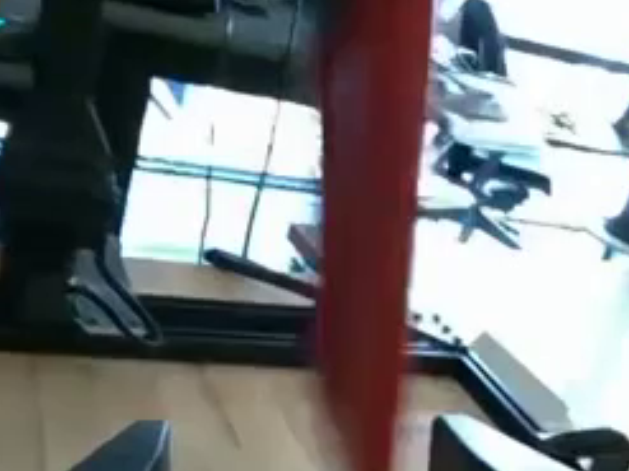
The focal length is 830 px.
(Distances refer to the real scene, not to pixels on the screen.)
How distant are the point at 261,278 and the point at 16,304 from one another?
279 mm

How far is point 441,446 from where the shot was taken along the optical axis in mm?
103

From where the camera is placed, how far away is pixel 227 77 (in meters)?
0.926

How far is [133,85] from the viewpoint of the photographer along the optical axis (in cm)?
89.1

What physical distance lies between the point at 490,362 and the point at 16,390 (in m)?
0.415

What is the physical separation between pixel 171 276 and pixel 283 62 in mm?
304

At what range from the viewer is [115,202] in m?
0.561

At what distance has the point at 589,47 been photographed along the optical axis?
3406 mm

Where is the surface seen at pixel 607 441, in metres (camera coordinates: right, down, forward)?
(0.212, 0.152, 0.615)

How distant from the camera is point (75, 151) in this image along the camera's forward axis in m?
0.541

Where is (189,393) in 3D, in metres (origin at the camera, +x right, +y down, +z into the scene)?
(-0.092, 0.116, 0.596)

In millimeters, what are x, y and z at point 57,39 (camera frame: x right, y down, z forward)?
(-164, -124, 524)

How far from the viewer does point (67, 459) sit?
0.486 m

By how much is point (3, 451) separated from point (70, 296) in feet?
0.496

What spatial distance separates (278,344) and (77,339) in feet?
0.543

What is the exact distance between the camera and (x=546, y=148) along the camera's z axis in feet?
7.841

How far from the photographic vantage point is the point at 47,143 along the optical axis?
0.536 m
